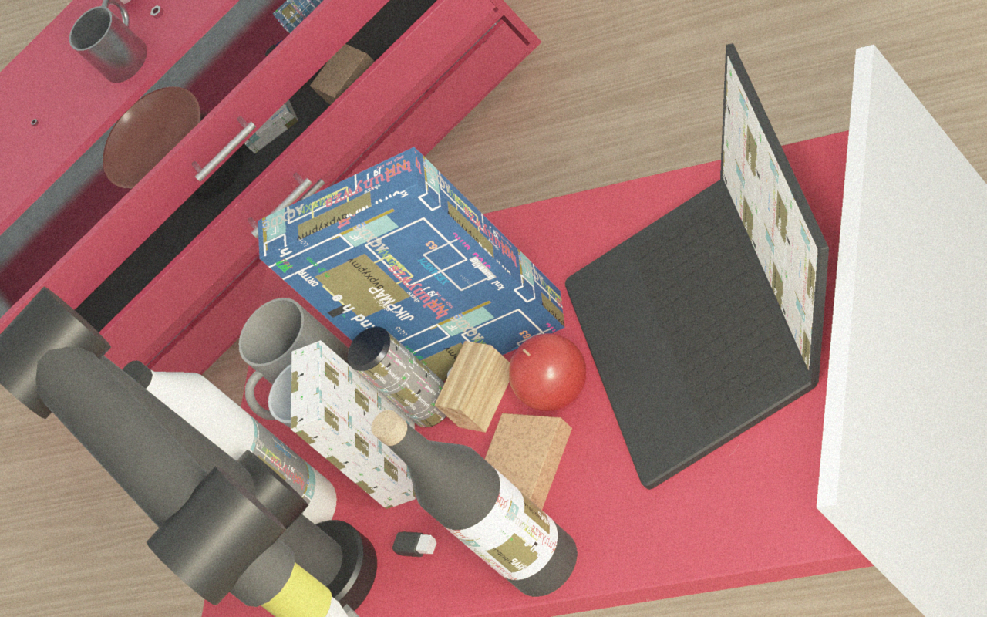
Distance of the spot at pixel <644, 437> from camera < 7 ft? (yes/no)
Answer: No.
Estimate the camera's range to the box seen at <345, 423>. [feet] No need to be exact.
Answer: 12 ft.
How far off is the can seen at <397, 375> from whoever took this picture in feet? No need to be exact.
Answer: 12 ft.
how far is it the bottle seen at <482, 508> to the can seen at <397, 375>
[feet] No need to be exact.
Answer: 1 ft.
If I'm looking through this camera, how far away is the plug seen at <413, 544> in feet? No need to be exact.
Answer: 12 ft.
